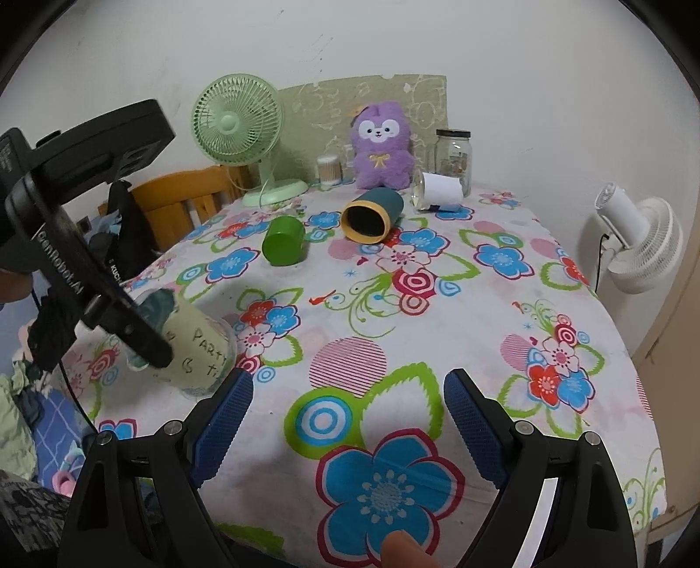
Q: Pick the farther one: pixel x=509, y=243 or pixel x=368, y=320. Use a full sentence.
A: When pixel x=509, y=243 and pixel x=368, y=320 are compared by camera distance, the farther is pixel x=509, y=243.
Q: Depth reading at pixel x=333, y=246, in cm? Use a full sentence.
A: Pixel x=333, y=246 lies at roughly 35.9 centimeters from the camera.
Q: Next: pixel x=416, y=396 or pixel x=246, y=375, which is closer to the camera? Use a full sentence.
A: Comparing how far pixel x=416, y=396 and pixel x=246, y=375 are from the camera, the nearer is pixel x=246, y=375.
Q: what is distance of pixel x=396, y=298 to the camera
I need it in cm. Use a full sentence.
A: In camera coordinates, pixel x=396, y=298 has a depth of 25.8 centimeters.
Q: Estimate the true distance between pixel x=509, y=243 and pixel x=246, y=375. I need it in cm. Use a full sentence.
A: The segment joining pixel x=509, y=243 and pixel x=246, y=375 has a length of 36.8 centimeters.
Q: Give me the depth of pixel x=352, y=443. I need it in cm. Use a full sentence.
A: From the lens, pixel x=352, y=443 is about 15.1 centimeters away.
